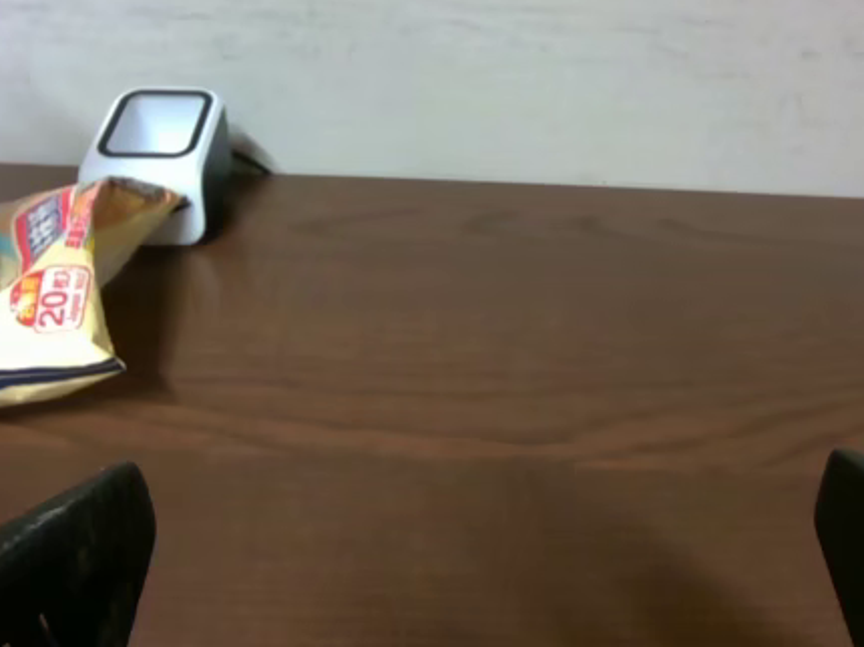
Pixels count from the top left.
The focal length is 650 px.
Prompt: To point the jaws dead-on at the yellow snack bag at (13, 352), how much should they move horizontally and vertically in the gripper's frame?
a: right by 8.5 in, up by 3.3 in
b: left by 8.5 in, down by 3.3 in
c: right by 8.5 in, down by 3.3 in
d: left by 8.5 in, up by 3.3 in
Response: b

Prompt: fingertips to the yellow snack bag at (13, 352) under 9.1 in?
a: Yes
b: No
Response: b

